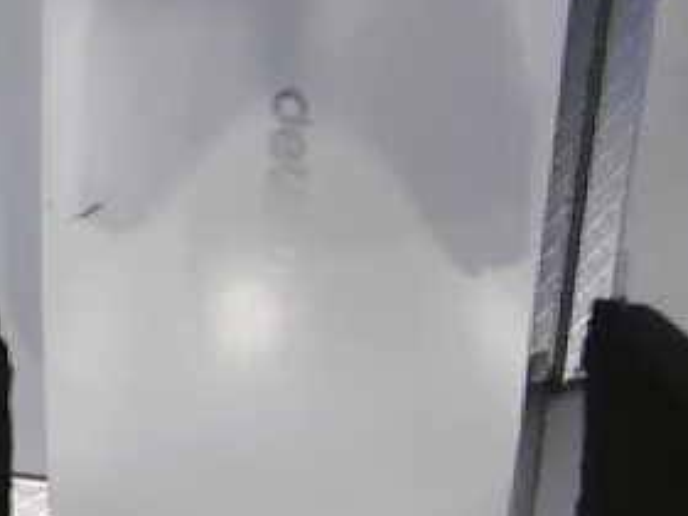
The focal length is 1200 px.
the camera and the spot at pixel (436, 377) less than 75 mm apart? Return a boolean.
False
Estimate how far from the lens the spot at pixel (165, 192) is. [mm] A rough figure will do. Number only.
147
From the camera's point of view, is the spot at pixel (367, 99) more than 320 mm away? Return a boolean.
False
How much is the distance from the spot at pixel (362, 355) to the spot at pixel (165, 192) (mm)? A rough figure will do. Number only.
32
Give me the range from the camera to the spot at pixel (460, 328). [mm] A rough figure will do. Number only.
153
